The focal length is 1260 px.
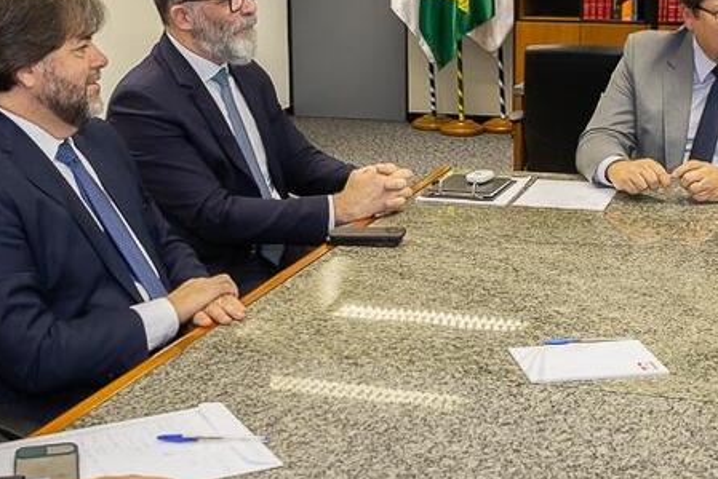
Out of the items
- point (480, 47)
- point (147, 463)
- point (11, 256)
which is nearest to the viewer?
point (147, 463)

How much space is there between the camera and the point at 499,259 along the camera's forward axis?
103 inches

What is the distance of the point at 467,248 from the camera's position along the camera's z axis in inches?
107

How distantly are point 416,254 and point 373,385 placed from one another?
789 mm

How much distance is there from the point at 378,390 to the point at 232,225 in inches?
50.9

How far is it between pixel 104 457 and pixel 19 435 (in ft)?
1.79

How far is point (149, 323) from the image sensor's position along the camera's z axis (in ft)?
7.57

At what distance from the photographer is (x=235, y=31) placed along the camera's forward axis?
3239 millimetres

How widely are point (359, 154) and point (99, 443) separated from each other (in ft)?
21.0

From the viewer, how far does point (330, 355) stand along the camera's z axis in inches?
80.8

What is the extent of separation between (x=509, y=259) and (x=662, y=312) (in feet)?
1.48

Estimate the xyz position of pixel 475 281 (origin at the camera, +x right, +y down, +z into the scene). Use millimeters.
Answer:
(228, 83, 2449)

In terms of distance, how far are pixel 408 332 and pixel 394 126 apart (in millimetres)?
6914

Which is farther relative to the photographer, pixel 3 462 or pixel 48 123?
pixel 48 123

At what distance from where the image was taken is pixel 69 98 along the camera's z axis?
2507mm

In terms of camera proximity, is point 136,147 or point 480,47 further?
point 480,47

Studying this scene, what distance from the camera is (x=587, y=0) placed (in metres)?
8.27

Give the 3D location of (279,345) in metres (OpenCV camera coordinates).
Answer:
(-0.13, 0.18, 2.11)

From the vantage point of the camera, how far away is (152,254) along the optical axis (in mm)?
2738

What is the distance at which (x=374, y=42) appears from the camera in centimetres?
910

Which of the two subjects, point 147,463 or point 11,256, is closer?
point 147,463

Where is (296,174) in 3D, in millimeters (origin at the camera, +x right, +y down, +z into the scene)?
(-176, -183, 3588)

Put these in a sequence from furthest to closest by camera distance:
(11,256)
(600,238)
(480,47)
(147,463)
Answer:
(480,47) → (600,238) → (11,256) → (147,463)
